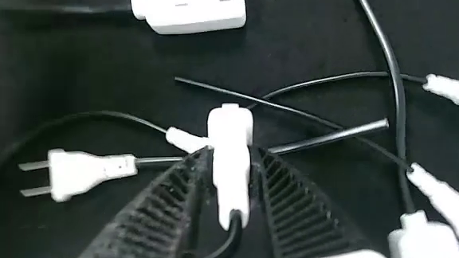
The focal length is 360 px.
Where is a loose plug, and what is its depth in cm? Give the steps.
Pixel: (76, 171)
Opposite edges: (78, 151), (78, 193)
Size in the image = 193 - 151 = 42 px
Actual size ≈ 2.1 cm
Distance = focal length · actual size / size in the image = 360 · 2.1 / 42 = 18.0 cm
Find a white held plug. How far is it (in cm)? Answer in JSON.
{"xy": [229, 129], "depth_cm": 13.1}
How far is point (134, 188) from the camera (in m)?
0.186
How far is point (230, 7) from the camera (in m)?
0.170
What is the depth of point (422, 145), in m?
0.195
